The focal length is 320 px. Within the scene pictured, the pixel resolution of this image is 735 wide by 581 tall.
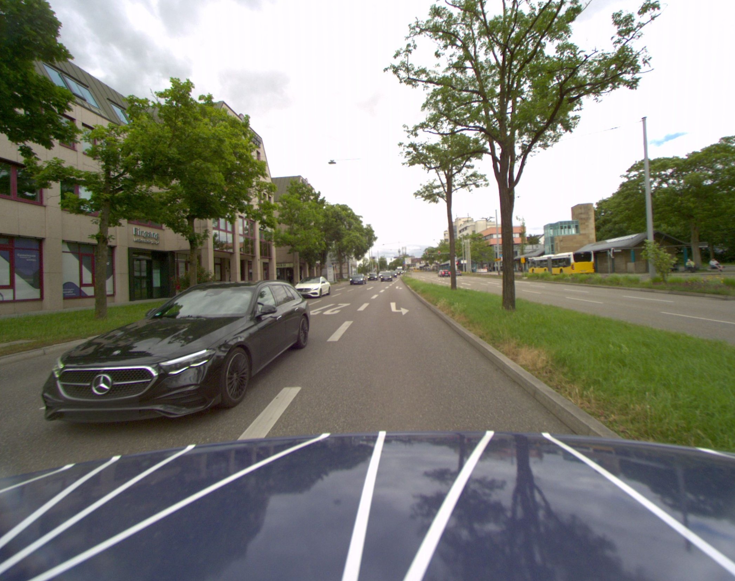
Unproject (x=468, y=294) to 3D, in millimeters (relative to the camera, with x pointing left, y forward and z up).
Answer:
(-5234, 16307, -218)

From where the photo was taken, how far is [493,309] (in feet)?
35.4

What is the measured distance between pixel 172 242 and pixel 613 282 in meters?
31.7

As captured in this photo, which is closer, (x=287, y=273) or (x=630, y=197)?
(x=630, y=197)

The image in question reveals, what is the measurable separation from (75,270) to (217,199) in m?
8.53

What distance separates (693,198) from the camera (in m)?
28.8

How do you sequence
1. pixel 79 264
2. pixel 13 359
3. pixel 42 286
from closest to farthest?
pixel 13 359 < pixel 42 286 < pixel 79 264

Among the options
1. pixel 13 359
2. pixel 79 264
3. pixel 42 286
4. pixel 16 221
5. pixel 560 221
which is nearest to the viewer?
pixel 13 359

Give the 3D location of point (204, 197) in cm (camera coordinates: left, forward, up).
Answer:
(815, 1614, 466)

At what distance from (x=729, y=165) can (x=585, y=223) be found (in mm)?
23731

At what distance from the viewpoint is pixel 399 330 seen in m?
8.97

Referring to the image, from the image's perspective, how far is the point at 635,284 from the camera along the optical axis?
20.2 m

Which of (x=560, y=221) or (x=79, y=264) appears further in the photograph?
(x=560, y=221)

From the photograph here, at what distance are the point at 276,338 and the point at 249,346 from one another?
38.6 inches

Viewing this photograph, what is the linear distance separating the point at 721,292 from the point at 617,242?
32.2 metres

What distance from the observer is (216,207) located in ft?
54.5

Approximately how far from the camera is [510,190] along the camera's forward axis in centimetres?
931

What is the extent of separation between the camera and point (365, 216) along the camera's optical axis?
201 feet

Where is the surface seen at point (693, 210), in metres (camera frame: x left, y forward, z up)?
(-32.55, 29.81, 7.92)

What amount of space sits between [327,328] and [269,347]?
5.01 m

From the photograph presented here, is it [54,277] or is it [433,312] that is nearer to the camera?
[433,312]

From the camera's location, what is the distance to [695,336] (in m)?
6.98

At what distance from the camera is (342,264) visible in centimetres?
6316
